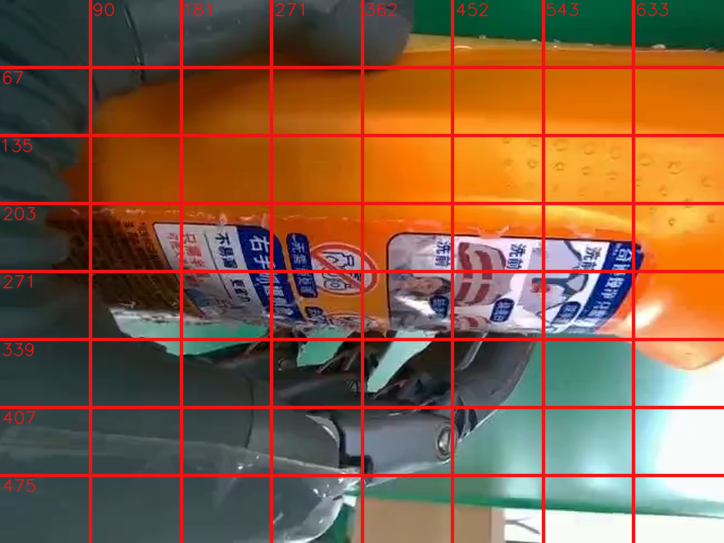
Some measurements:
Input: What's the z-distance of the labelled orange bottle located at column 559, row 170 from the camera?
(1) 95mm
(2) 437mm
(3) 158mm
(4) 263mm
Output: (1) 95mm
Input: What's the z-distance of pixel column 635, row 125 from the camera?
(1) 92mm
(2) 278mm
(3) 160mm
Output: (1) 92mm
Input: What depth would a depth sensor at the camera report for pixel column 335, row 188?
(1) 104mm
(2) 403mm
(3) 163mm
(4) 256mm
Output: (1) 104mm
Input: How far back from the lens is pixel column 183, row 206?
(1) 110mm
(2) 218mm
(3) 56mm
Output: (1) 110mm
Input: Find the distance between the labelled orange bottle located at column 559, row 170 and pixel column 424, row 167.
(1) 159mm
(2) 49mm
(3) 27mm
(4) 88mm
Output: (3) 27mm
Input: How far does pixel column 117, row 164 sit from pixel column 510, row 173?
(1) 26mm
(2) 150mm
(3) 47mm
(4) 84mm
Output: (4) 84mm
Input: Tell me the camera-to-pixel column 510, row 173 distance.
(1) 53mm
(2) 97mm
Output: (2) 97mm
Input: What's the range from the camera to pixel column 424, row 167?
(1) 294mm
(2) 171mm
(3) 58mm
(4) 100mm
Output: (4) 100mm
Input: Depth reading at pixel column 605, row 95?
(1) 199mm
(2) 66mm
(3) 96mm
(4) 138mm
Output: (3) 96mm
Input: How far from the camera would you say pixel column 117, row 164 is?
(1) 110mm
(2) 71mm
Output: (1) 110mm
